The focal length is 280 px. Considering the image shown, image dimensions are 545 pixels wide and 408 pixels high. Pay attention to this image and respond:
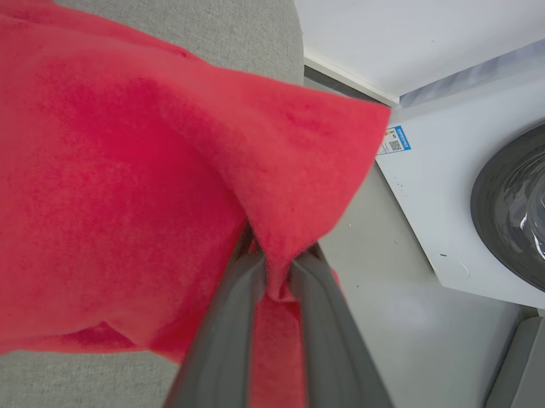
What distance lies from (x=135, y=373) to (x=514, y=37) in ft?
2.328

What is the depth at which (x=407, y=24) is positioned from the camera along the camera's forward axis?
48.5cm

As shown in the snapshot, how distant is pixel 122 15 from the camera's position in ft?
0.555

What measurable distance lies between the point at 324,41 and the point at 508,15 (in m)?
0.311

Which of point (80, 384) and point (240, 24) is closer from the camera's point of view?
point (80, 384)

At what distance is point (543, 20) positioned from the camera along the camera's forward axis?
0.414 m

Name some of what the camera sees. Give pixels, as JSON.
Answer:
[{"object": "garment", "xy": [83, 170]}]

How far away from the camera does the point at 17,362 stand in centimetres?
13.7

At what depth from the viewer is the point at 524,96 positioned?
1.272ft

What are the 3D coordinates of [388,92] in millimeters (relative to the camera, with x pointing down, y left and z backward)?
(-278, -285, -676)

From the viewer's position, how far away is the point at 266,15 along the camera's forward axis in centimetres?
24.0

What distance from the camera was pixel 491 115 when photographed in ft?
1.429

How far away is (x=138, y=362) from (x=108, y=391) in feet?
0.071

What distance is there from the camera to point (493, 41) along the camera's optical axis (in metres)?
0.479

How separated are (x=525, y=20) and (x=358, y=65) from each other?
0.290 meters

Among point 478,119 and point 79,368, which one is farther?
point 478,119

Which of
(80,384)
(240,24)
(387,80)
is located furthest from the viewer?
(387,80)

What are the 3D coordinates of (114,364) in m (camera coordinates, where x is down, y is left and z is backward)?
(0.095, 0.094, -0.161)
